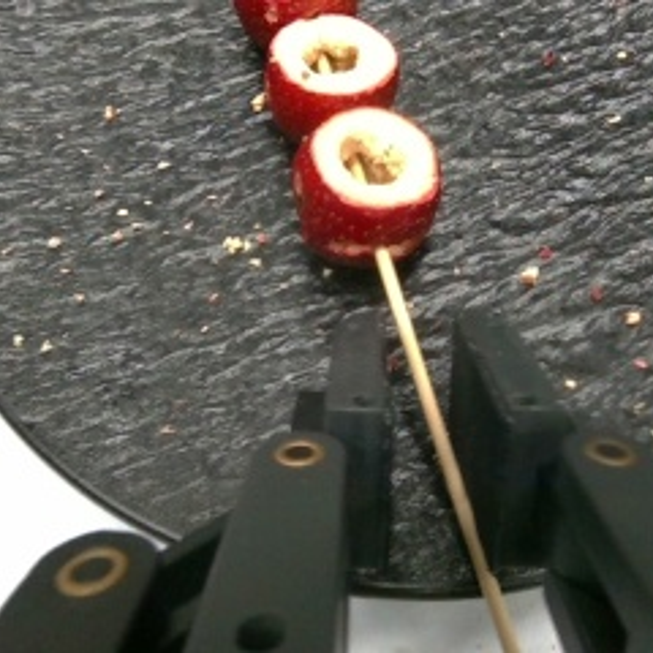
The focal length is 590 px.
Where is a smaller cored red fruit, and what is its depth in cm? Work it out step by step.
Location: (365, 164)
Endpoints: (367, 107), (367, 265)
Size in pixels = 265 − 107 = 158 px
Actual size ≈ 3.2 cm
Depth = focal length × actual size / size in pixels = 590 × 3.2 / 158 = 11.9 cm
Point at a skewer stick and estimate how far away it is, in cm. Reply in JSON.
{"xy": [447, 458], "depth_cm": 8.7}
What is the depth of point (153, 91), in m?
0.14
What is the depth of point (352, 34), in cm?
12.8
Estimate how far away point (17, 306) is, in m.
0.11
